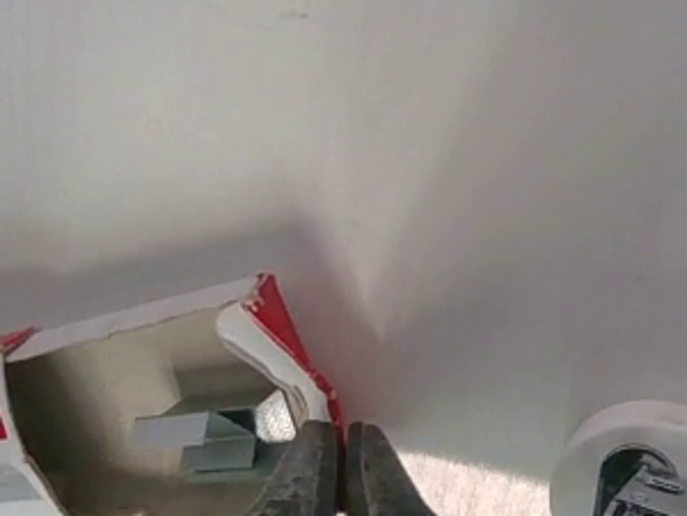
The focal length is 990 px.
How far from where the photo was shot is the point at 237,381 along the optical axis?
15.7 cm

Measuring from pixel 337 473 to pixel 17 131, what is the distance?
85 mm

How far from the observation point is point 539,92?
0.416 feet

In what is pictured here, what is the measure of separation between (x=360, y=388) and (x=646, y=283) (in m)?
0.047

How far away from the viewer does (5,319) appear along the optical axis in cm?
18.3

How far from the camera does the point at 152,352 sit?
0.162 m

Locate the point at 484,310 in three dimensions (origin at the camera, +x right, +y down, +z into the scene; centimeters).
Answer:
(2.0, 0.8, 13.9)

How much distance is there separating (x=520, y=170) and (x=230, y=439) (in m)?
0.063

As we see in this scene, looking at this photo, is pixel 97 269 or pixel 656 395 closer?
pixel 656 395

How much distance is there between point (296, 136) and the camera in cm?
14.4

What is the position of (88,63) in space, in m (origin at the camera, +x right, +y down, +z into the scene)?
(-0.040, -0.030, 0.157)

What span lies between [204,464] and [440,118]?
0.225 ft

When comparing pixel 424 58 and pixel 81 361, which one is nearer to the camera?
pixel 424 58

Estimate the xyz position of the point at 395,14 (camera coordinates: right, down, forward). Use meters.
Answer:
(0.007, -0.032, 0.132)

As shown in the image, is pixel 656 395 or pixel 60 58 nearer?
pixel 656 395

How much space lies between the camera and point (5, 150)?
0.170 m

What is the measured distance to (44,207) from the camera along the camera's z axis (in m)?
0.170

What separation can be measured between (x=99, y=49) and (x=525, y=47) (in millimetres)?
68

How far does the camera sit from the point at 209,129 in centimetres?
15.1

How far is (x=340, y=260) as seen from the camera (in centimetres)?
14.7
